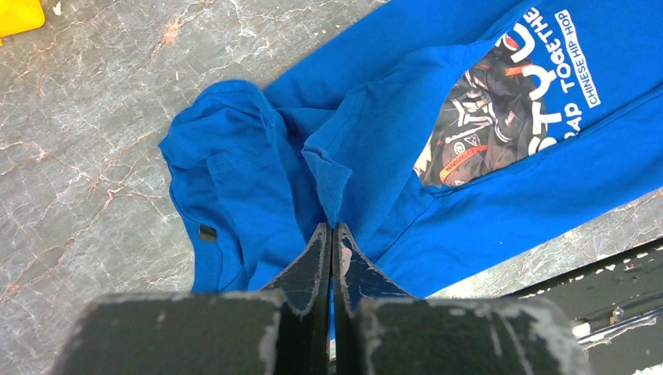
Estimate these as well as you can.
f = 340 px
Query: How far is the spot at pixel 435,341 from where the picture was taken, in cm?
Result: The depth is 3.1cm.
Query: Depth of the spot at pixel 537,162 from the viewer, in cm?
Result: About 31.6cm from the camera.
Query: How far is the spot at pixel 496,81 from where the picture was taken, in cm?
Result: Approximately 31.0cm.
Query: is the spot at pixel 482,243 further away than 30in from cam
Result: no
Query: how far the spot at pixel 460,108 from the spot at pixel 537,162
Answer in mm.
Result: It comes to 90mm.
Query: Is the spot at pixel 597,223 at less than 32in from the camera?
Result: yes
